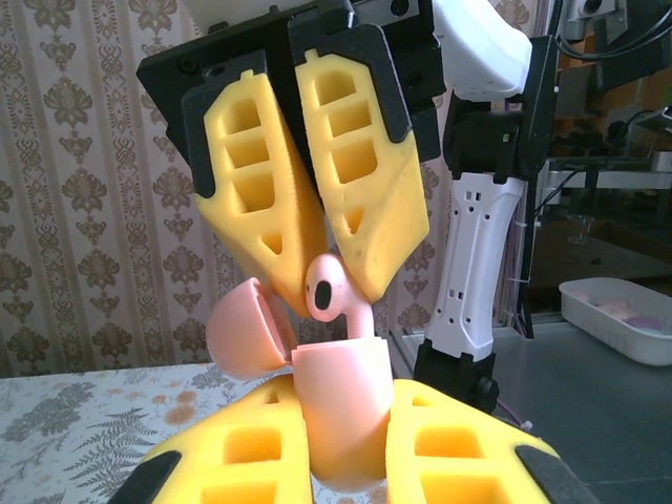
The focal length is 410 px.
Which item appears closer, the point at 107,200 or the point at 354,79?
the point at 354,79

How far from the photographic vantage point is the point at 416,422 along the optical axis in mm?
71

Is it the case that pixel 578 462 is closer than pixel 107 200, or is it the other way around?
pixel 578 462

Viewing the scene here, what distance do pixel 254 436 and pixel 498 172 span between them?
15.26 inches

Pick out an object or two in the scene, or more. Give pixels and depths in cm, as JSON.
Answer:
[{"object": "open charging case", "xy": [338, 378], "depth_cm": 7.5}]

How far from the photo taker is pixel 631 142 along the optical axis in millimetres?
705

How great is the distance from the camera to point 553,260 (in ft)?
2.951

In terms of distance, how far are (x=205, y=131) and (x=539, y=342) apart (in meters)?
0.790

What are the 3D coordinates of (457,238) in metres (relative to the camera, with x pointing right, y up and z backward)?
(0.124, 0.015, -0.432)

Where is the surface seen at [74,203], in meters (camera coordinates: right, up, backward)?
(-0.431, 0.080, -0.658)

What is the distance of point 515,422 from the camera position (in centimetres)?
54.1

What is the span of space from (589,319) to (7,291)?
1.034 meters

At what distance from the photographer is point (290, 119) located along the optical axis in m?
0.143

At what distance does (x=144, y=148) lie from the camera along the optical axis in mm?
649

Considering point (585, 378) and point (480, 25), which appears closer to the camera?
point (480, 25)

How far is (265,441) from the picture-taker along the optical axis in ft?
0.229

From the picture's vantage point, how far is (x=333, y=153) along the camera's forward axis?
3.94 inches

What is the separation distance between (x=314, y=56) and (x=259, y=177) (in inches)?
1.51
